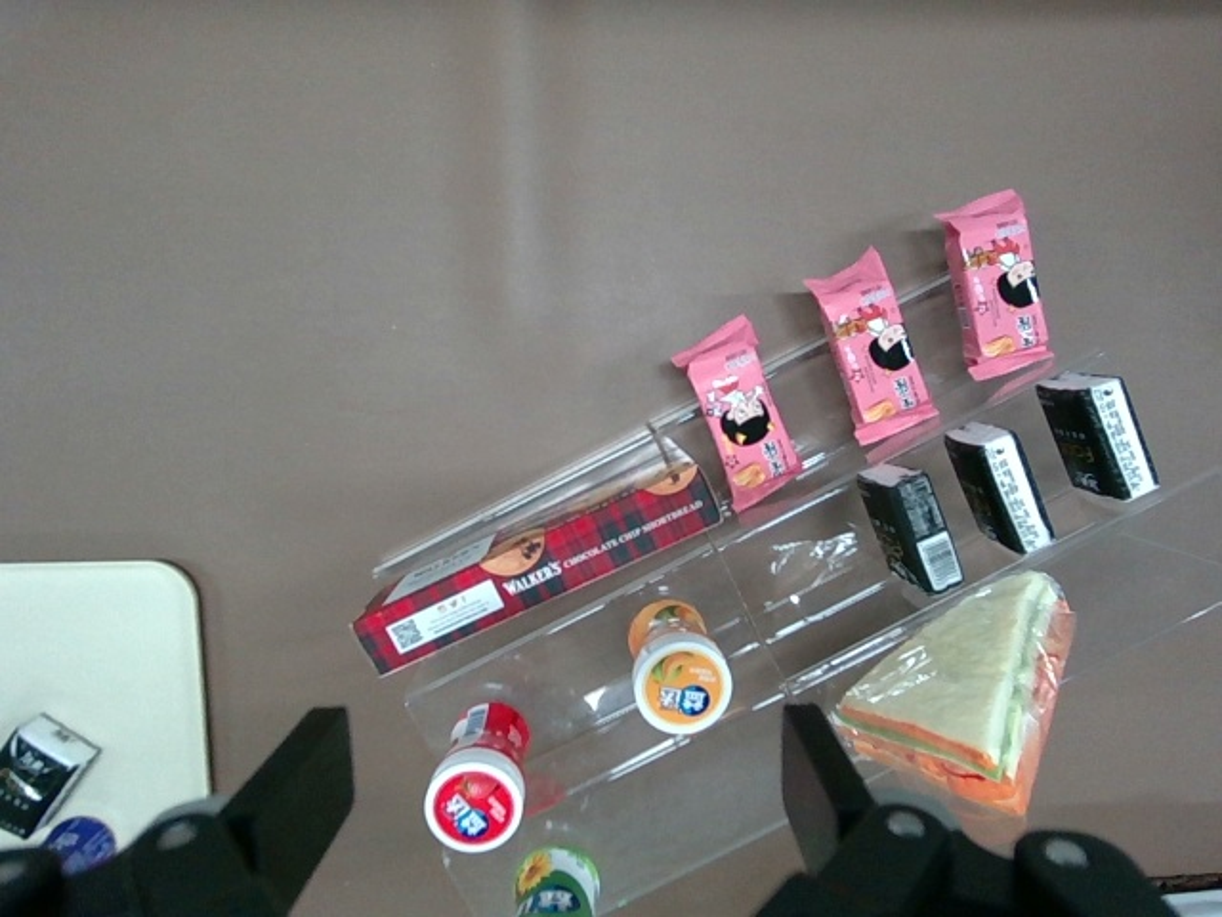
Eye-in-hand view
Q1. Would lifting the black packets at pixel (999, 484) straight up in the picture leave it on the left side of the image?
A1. no

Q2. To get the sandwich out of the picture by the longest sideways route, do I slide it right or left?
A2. left

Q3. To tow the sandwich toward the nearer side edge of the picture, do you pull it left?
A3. no

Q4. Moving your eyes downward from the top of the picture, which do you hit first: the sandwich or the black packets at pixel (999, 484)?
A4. the black packets

